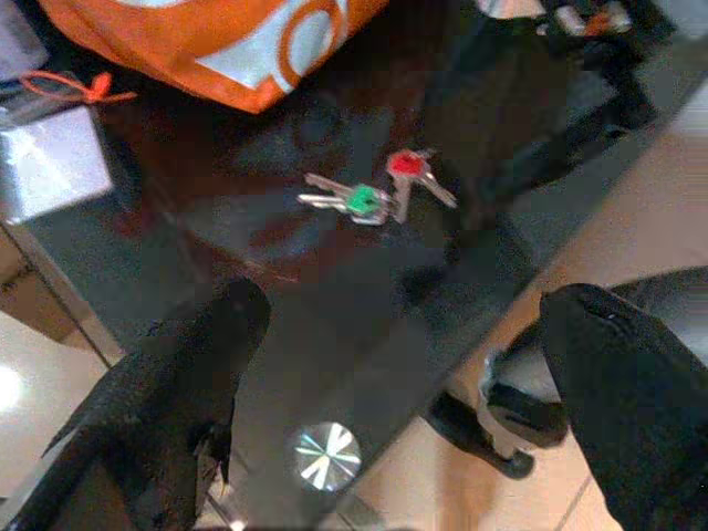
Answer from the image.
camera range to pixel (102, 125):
32.2 centimetres.
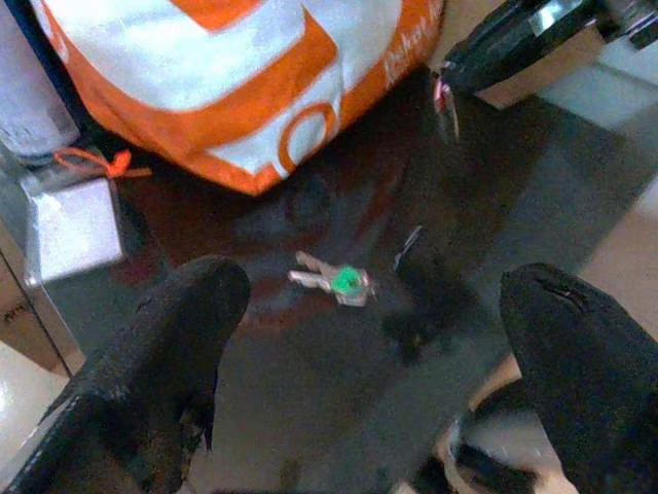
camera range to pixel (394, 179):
35.1 centimetres.
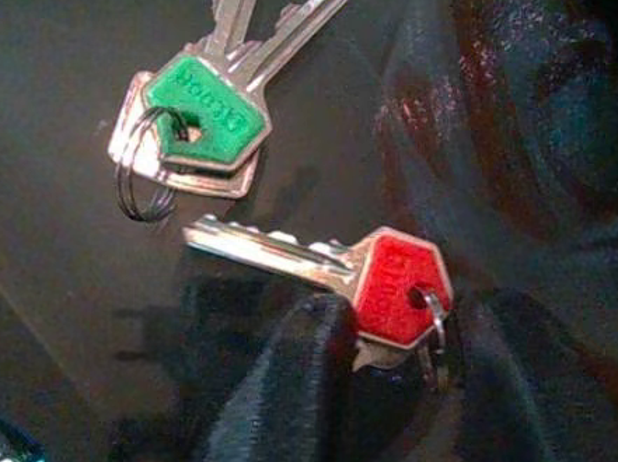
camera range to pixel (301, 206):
12.5 centimetres.
